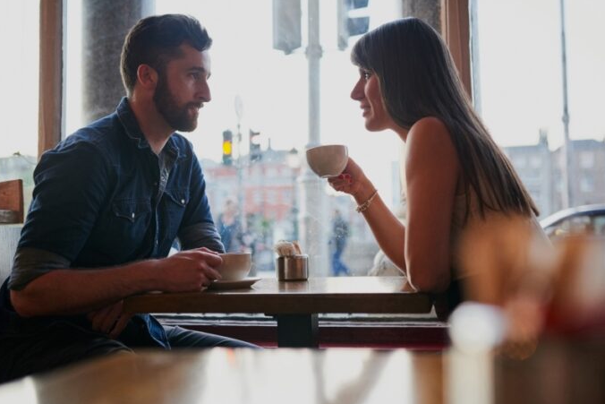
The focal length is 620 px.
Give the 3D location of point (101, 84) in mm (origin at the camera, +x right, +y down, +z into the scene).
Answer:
(-1089, -635, 3360)

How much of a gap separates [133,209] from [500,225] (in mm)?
984

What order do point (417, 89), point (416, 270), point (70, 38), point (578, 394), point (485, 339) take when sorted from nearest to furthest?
1. point (578, 394)
2. point (485, 339)
3. point (416, 270)
4. point (417, 89)
5. point (70, 38)

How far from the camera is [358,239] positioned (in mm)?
3072

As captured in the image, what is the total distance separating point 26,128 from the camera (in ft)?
11.5

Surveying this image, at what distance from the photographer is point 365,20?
3131 mm

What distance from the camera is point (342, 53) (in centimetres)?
317

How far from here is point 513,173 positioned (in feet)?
5.13

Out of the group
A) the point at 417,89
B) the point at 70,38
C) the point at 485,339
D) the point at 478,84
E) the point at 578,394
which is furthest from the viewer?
the point at 70,38

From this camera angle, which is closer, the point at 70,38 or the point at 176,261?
the point at 176,261

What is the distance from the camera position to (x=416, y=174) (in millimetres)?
1432

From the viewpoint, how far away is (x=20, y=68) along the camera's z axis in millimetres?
3547

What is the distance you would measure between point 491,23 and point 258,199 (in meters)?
1.43

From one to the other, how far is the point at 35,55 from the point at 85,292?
2.54m

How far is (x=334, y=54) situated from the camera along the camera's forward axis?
3.18 meters

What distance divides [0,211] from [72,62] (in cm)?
166

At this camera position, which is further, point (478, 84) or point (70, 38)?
point (70, 38)

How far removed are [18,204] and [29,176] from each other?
143cm

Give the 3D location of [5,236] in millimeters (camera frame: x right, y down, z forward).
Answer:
(-884, 104, 1842)

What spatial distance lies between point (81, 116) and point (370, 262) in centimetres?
174

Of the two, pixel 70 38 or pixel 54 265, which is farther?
pixel 70 38

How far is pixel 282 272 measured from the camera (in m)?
1.69

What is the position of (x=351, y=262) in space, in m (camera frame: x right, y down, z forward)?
(0.24, 0.30, 3.07)
